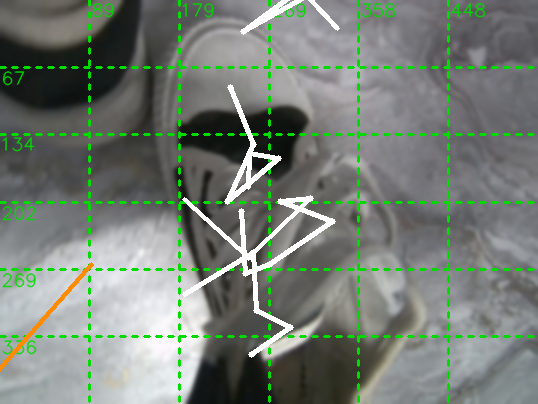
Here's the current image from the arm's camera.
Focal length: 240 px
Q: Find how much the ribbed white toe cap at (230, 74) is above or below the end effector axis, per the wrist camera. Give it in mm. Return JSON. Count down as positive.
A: {"down_mm": -84}
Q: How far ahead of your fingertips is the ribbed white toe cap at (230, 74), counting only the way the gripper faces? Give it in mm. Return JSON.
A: {"estimate_mm": 97}
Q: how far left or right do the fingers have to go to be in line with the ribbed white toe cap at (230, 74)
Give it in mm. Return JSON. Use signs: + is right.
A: {"right_mm": -2}
